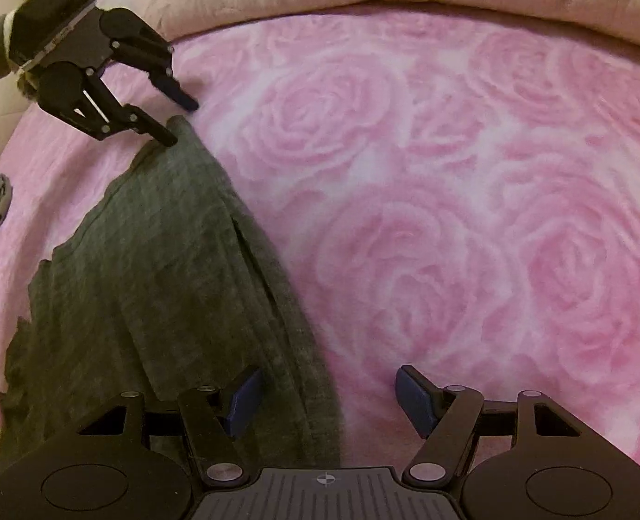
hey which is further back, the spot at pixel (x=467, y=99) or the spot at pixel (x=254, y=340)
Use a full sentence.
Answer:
Between the spot at pixel (x=467, y=99) and the spot at pixel (x=254, y=340), the object deeper in the scene is the spot at pixel (x=467, y=99).
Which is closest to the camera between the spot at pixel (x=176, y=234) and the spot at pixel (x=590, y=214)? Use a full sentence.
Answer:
Comparing the spot at pixel (x=176, y=234) with the spot at pixel (x=590, y=214), the nearer to the camera is the spot at pixel (x=590, y=214).
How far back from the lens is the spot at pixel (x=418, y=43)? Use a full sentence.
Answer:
The spot at pixel (x=418, y=43) lies at roughly 23.1 cm from the camera.
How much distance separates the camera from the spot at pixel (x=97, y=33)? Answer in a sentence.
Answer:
The distance between the camera and the spot at pixel (x=97, y=33) comes out to 20.8 cm.
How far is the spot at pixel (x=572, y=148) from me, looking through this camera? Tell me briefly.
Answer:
The depth of the spot at pixel (x=572, y=148) is 16.5 cm.
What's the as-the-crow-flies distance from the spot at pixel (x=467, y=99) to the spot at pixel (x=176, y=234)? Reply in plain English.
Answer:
Straight-line distance, the spot at pixel (x=467, y=99) to the spot at pixel (x=176, y=234): 20.6 cm.
